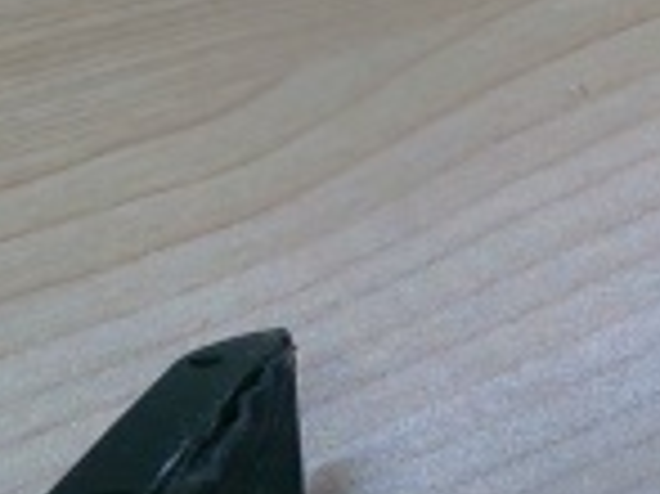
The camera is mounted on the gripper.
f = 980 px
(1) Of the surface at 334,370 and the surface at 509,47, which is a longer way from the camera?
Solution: the surface at 509,47
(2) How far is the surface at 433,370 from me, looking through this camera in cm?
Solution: around 11.5 centimetres
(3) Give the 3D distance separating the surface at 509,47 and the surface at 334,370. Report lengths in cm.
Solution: around 5.7 centimetres
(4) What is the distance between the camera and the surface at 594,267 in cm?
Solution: around 11.9 centimetres
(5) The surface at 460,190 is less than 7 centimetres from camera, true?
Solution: no
